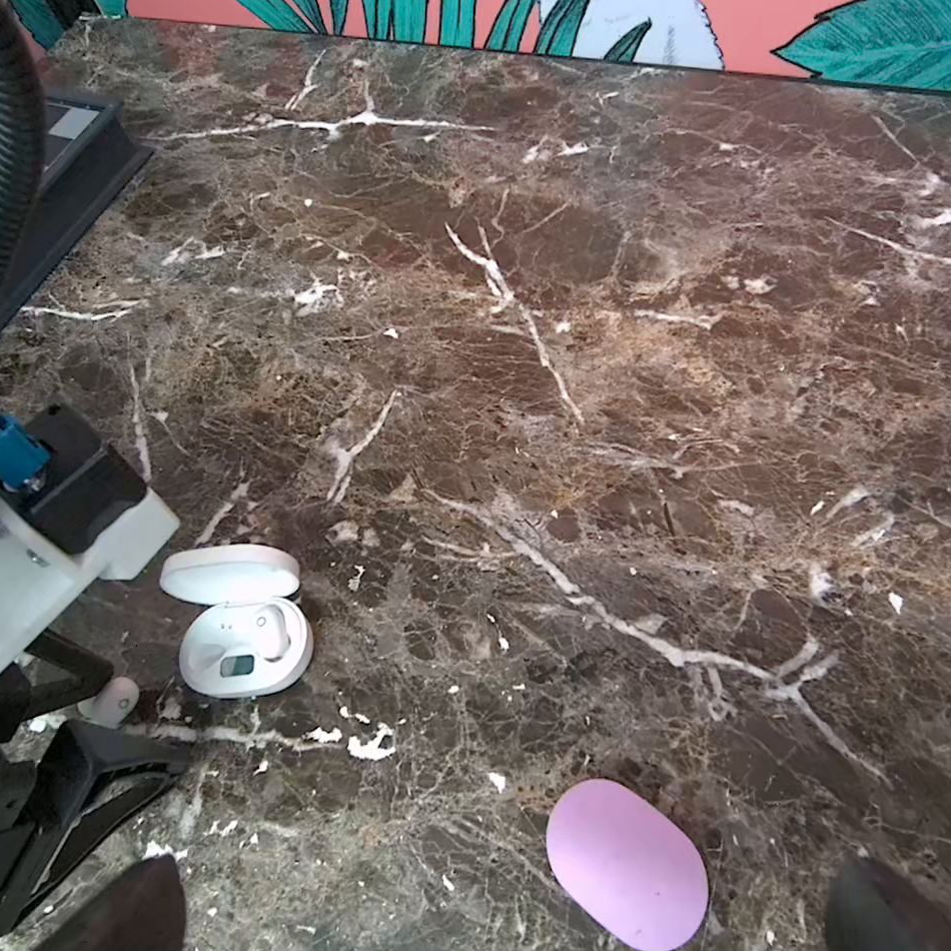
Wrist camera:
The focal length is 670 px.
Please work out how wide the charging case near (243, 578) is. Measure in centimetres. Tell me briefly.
Just about 5.3 cm.

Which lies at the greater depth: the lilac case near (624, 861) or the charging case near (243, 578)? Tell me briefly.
The charging case is the more distant one.

